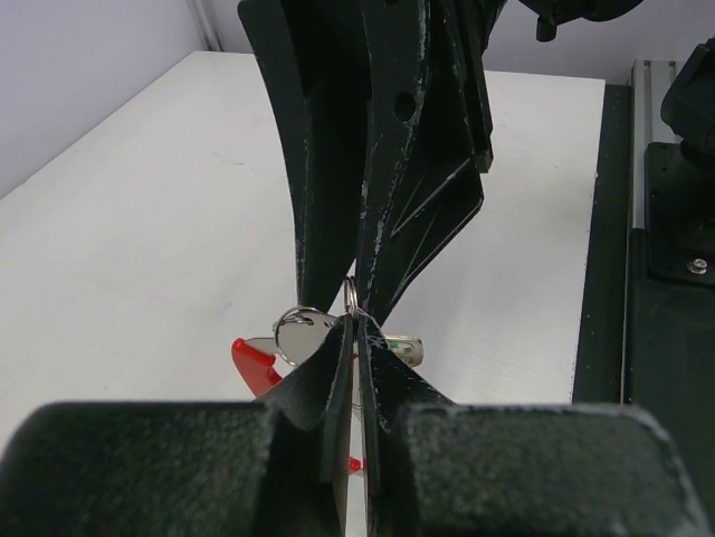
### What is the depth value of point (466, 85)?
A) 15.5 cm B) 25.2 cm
A

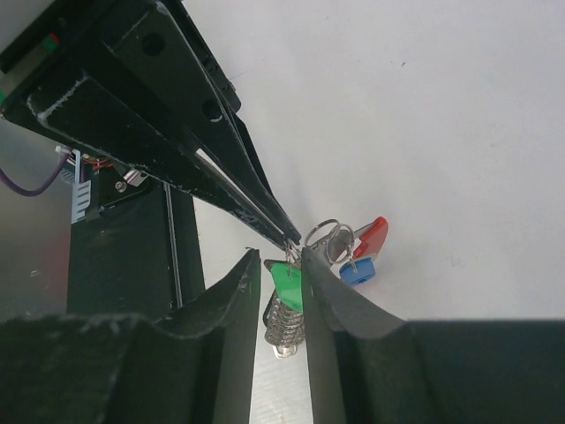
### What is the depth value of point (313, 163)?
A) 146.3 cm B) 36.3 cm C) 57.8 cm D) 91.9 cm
B

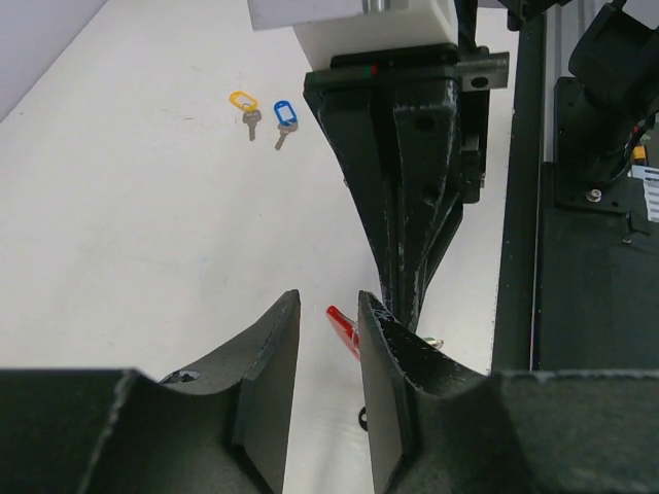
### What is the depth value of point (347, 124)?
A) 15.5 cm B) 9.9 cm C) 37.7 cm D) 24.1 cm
A

